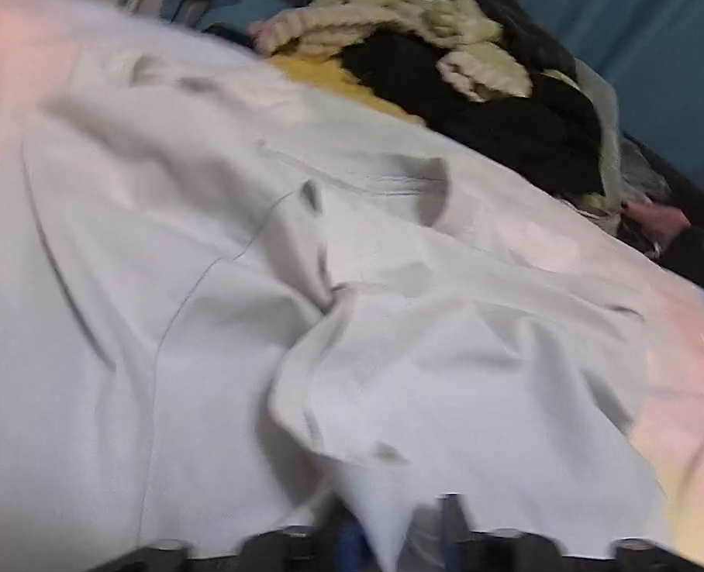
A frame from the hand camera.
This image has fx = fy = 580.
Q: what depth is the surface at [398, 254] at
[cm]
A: around 21.8 centimetres
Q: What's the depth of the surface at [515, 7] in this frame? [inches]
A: around 47.8 inches
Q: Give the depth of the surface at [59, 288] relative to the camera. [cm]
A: around 15.7 centimetres
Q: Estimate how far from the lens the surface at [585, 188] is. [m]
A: around 1.071 metres
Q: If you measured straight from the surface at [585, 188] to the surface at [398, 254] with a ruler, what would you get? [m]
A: around 0.977 metres
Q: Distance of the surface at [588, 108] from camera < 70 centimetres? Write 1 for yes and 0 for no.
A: 0
